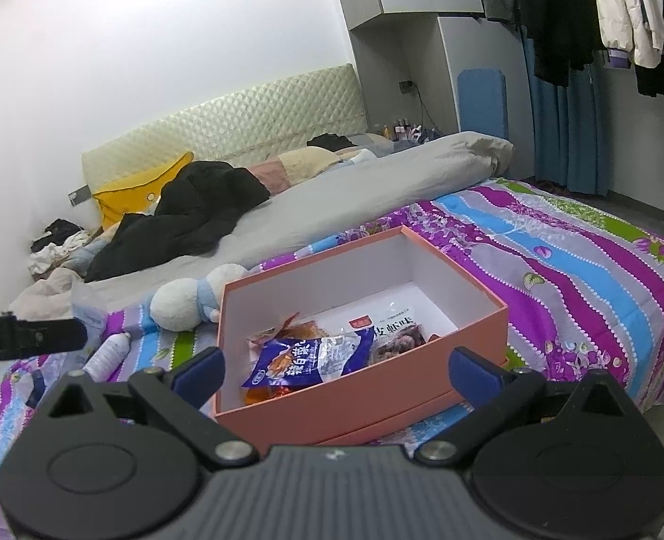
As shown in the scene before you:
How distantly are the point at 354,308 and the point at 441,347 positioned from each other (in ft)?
0.968

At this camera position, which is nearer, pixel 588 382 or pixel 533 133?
pixel 588 382

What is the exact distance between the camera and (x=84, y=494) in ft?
0.120

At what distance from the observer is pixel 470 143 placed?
1.037 meters

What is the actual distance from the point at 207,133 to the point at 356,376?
6.294 feet

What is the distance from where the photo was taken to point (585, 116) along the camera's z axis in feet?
5.351

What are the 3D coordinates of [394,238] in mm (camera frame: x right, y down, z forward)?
(109, -56, 604)

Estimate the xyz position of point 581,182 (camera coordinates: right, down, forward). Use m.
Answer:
(1.710, -0.599, 1.895)

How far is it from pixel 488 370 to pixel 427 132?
2.247m

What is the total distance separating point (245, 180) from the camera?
1.062m

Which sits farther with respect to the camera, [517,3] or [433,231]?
[517,3]

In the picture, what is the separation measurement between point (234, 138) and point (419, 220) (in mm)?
1457

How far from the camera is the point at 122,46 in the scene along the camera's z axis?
59.78 inches

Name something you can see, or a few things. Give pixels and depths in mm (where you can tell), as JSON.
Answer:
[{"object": "white packet", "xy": [391, 329]}, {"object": "blue snack packet", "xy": [313, 359], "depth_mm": 455}]

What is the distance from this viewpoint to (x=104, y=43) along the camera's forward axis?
4.800 feet

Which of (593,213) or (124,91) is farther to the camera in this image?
(124,91)

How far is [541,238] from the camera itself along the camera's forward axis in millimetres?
652

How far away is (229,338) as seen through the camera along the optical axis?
0.487 meters
